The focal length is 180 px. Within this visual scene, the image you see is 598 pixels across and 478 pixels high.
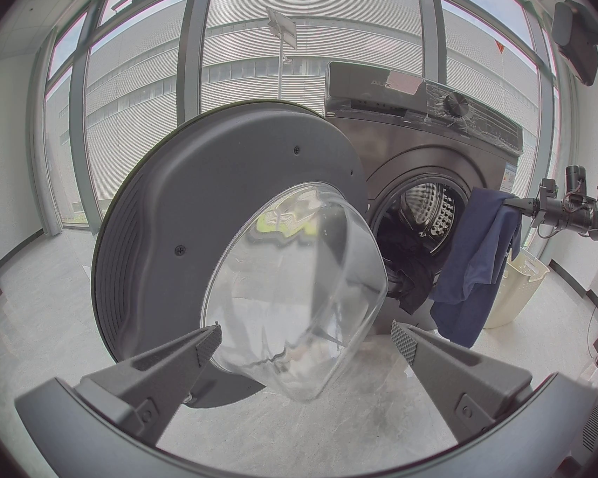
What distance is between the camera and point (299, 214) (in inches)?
7.31

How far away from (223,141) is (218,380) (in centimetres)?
25.2

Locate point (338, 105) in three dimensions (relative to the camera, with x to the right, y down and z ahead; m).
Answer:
(0.077, -0.263, 0.302)

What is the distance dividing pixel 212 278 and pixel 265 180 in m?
0.090

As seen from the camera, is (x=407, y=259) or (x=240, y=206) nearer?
(x=240, y=206)

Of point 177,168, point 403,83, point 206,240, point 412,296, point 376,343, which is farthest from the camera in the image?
point 376,343

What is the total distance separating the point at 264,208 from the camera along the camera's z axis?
0.507 ft

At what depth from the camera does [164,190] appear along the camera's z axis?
89 millimetres

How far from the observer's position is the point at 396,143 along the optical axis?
12.78 inches

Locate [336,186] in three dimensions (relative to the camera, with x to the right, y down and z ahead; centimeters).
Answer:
(4.9, -6.9, 22.9)

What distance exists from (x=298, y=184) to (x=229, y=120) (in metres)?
0.087

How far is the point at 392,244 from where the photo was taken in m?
0.609

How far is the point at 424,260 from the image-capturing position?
0.501m

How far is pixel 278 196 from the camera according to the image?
0.161 metres

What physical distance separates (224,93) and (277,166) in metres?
1.317

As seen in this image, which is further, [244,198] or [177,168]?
[244,198]

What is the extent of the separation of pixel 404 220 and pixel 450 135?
45.4 centimetres

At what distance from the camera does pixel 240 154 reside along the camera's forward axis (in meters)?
0.118

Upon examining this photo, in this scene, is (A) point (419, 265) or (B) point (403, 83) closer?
(B) point (403, 83)

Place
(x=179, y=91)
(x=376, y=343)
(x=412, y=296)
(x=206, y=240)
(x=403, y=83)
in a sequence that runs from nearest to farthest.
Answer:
(x=206, y=240)
(x=403, y=83)
(x=412, y=296)
(x=376, y=343)
(x=179, y=91)

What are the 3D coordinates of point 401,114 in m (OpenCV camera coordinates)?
(0.209, -0.254, 0.292)

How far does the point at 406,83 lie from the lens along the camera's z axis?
0.848 ft
